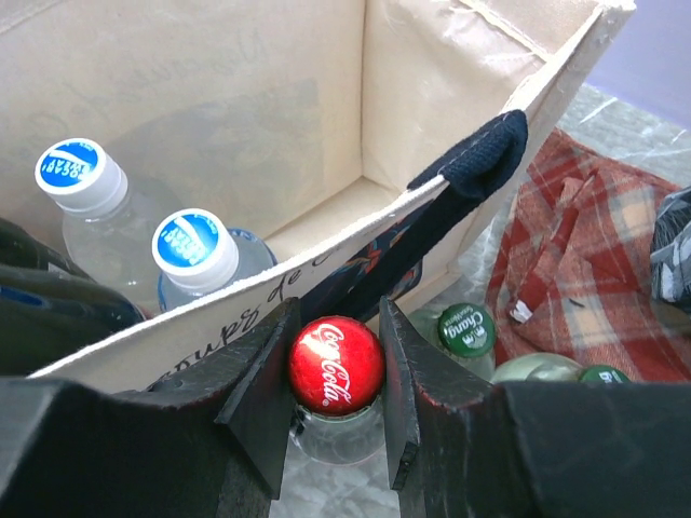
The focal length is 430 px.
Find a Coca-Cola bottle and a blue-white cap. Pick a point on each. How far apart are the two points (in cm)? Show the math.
Coca-Cola bottle: pixel (337, 367), depth ~ 11.3 cm
Blue-white cap: pixel (195, 253), depth ~ 16.6 cm
Offset in the image plane ~ 6.5 cm
Depth offset = 16.6 - 11.3 = 5.3 cm
Straight-line distance = sqrt(offset in the image plane**2 + depth offset**2) = sqrt(6.5**2 + 5.3**2) = 8.4 cm
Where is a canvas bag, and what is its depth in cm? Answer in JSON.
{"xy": [292, 118], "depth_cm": 29.6}
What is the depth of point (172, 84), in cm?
24.8
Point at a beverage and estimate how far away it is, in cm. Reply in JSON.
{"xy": [113, 209], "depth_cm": 19.7}
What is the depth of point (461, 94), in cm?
23.3
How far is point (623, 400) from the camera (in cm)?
3.3
